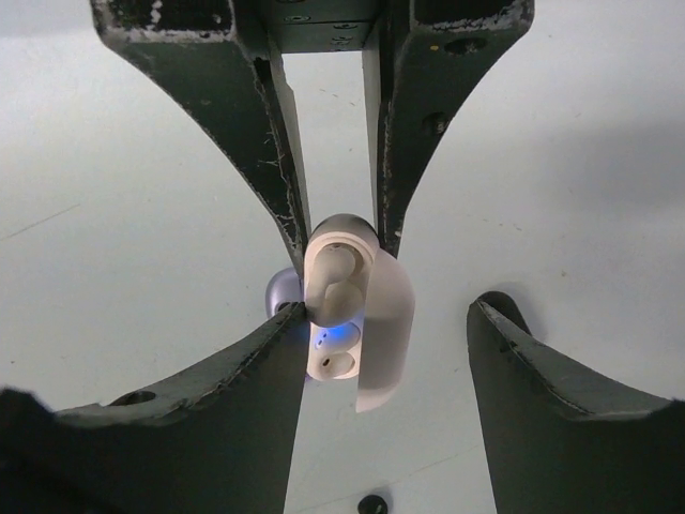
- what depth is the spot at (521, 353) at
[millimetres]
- Looks like 95 millimetres.
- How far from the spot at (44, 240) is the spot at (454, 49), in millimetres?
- Around 373 millimetres.
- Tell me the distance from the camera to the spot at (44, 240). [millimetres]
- Maybe 366 millimetres.
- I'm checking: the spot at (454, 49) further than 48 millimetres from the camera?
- Yes.
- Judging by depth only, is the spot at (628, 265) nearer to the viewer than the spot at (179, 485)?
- No.
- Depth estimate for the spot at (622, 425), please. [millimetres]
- The spot at (622, 425) sits about 48 millimetres away.
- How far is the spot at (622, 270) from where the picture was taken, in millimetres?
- Depth: 389 millimetres.
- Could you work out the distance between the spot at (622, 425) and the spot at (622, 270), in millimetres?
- 406 millimetres
